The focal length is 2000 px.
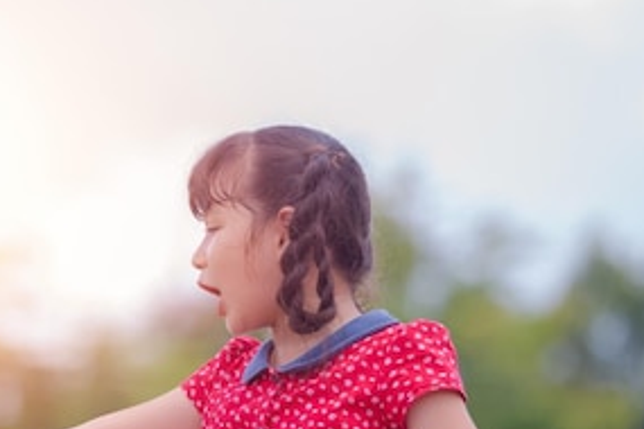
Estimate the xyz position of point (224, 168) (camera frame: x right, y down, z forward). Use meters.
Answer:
(-0.15, -0.07, 3.17)

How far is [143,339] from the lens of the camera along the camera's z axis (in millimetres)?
27446

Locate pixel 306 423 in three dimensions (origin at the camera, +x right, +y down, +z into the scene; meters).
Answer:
(-0.02, 0.32, 3.10)

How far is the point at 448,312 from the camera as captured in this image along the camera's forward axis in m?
30.2

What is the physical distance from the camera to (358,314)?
3.18m

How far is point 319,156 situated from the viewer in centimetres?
313

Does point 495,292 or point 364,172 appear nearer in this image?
point 364,172

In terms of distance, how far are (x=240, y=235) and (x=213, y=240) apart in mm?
52

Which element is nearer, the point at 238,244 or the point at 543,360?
the point at 238,244

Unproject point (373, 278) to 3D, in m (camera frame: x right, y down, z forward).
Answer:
(0.08, 0.10, 3.26)

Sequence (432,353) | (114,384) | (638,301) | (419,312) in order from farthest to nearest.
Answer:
(638,301) > (419,312) > (114,384) > (432,353)

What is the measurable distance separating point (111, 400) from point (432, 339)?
19.8 metres

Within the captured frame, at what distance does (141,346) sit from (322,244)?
2404 centimetres

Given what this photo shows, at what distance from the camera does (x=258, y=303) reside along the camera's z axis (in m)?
3.12

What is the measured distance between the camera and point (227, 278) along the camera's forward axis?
310cm

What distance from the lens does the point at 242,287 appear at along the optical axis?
3109 millimetres

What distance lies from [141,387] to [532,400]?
15.8ft

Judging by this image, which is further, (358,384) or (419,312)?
(419,312)

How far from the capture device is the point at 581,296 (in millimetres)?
33910

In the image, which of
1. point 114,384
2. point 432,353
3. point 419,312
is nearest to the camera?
point 432,353

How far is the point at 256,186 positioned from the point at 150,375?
21116mm

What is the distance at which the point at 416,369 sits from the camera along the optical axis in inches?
120

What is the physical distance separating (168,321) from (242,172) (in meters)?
24.9
